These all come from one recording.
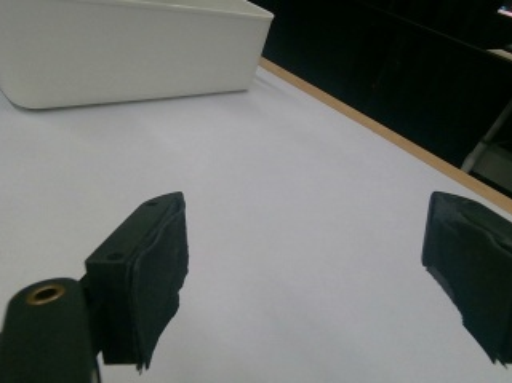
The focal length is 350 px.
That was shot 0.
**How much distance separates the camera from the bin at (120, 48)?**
approximately 30.5 cm

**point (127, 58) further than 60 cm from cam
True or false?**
false

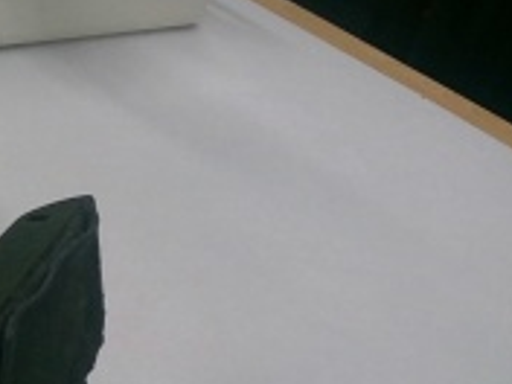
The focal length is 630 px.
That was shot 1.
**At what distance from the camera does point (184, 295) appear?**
approximately 23.9 cm

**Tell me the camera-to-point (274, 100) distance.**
approximately 39.6 cm

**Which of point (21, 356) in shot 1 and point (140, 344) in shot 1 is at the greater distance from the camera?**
point (140, 344) in shot 1

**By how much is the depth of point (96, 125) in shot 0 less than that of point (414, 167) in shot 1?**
6.6 cm

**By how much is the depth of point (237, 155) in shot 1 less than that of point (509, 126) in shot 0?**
123.4 cm

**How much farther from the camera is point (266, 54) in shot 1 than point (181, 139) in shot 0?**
13.1 cm

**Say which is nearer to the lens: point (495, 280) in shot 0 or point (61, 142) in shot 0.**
point (495, 280) in shot 0

